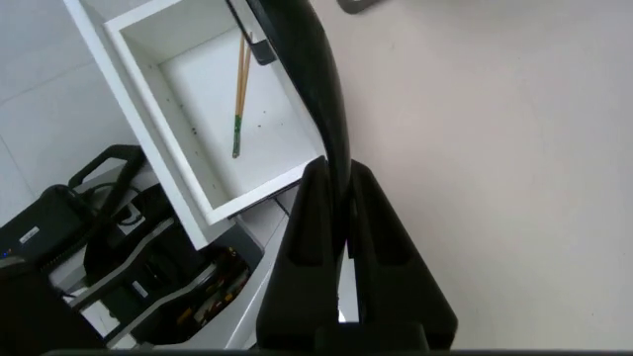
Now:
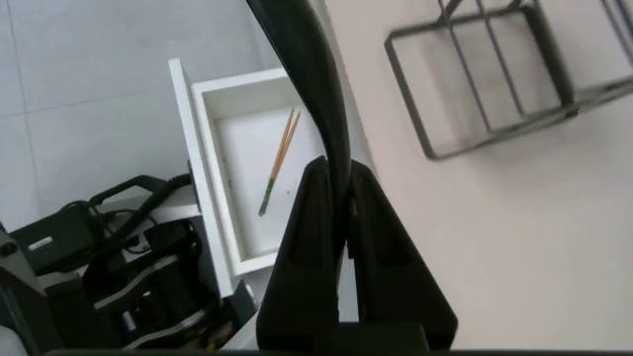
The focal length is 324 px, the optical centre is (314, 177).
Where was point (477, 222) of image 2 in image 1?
[427, 88]
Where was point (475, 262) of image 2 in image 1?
[431, 144]
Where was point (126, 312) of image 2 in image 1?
[135, 282]
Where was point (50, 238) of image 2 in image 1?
[37, 228]
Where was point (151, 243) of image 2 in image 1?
[142, 211]
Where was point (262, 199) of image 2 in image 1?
[233, 140]
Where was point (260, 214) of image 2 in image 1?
[234, 156]
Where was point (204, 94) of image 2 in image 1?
[123, 32]
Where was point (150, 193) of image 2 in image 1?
[125, 162]
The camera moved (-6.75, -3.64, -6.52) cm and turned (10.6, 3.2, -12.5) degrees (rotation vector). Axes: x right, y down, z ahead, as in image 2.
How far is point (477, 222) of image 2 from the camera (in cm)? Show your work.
Same point in image 1: (427, 88)
Lens distortion: small
Corrected for the turn = (427, 88) rotated by (-10.6, -3.2, 12.5) degrees = (414, 174)
Disparity in x = 414 - 477 = -63 px
Pixels from centre = 414 - 314 = 100 px
Depth = (focal length × move right - pixels from centre × move ahead) / disparity = (324 × (-6.75) - 100 × (-6.52)) / (-63) = (-2187 - (-652)) / (-63) = -1535 / (-63) = 24.4 cm
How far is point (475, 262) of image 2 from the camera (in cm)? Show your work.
Same point in image 1: (431, 144)
Lens distortion: small
Corrected for the turn = (431, 144) rotated by (-10.6, -3.2, 12.5) degrees = (409, 228)
Disparity in x = 409 - 475 = -66 px
Pixels from centre = 409 - 314 = 95 px
Depth = (focal length × move right - pixels from centre × move ahead) / disparity = (324 × (-6.75) - 95 × (-6.52)) / (-66) = (-2187 - (-619.4)) / (-66) = -1567.6 / (-66) = 23.8 cm
